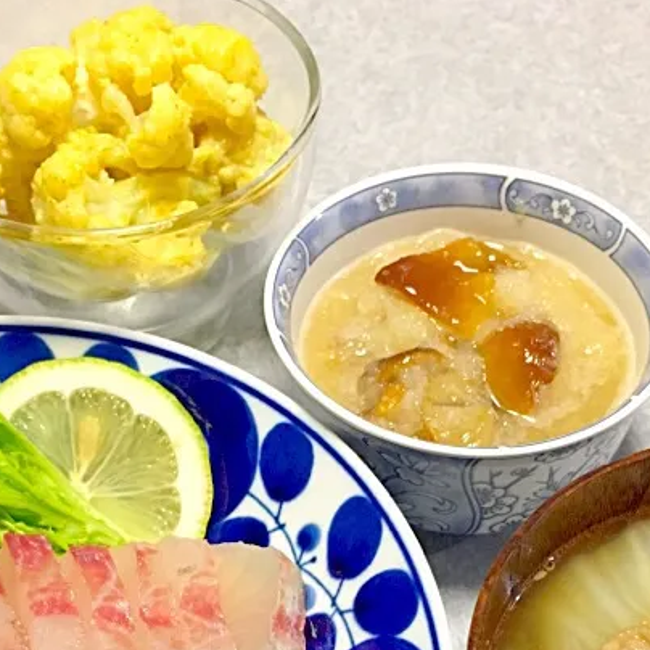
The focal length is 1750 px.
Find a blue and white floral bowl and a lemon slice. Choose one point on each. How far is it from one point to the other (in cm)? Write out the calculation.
Blue and white floral bowl: pixel (499, 219), depth ≈ 44.3 cm
Lemon slice: pixel (116, 443), depth ≈ 41.2 cm
Difference across the image ≈ 11.0 cm
Depth difference = 44.3 - 41.2 = 3.1 cm
Straight-line distance = √(difference across the image² + depth difference²) = √(11.0² + 3.1²) = 11.4 cm
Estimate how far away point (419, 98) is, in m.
0.540
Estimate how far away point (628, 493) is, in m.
0.348
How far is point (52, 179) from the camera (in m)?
0.413
